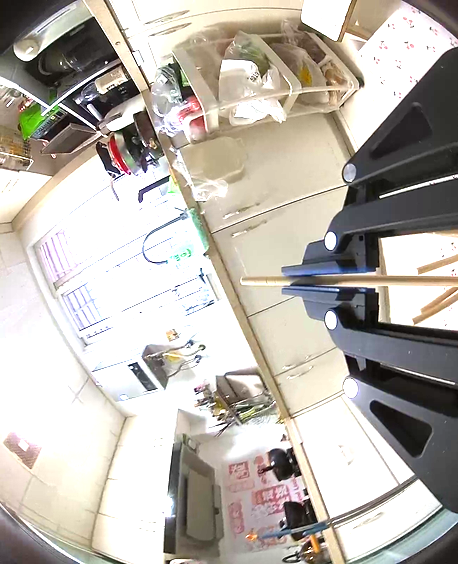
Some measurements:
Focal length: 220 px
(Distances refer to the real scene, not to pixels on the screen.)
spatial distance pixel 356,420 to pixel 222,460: 4.0 ft
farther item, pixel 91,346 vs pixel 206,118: pixel 91,346
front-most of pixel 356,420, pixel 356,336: pixel 356,336
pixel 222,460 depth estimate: 4.6 ft
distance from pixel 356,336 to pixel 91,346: 6.9 ft
